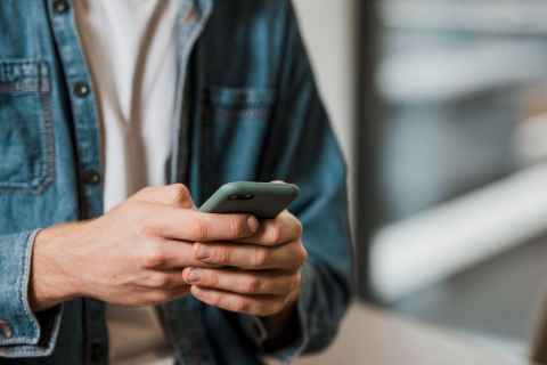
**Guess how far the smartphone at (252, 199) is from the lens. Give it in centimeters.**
65cm.

